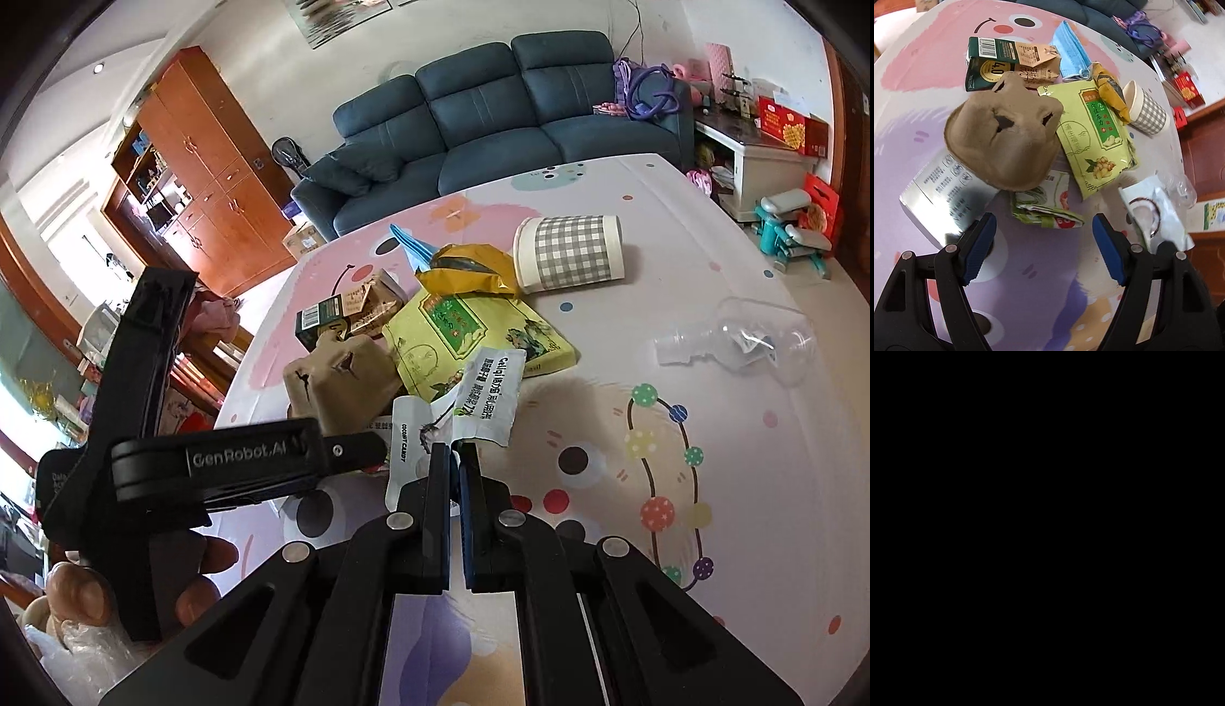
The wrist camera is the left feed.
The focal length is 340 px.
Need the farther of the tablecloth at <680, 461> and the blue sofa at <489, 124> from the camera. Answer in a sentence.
Seen from the camera, of the tablecloth at <680, 461> and the blue sofa at <489, 124> the further one is the blue sofa.

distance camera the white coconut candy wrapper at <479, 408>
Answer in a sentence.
The depth of the white coconut candy wrapper at <479, 408> is 13.2cm.

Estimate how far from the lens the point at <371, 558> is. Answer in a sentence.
The depth of the point at <371, 558> is 6.6cm.

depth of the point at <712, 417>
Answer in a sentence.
The point at <712, 417> appears at a camera distance of 15.4cm.

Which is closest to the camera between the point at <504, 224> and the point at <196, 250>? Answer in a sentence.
Looking at the point at <504, 224> and the point at <196, 250>, the camera sits closer to the point at <504, 224>.

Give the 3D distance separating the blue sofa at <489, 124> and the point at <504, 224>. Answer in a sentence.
Measured in 3D, the distance from the blue sofa at <489, 124> to the point at <504, 224> is 170.3cm.

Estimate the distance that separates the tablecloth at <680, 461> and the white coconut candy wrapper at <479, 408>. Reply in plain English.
Straight-line distance, the tablecloth at <680, 461> to the white coconut candy wrapper at <479, 408>: 12.6cm.

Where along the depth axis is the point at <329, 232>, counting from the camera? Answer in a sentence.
The range from the camera to the point at <329, 232> is 159.5cm.

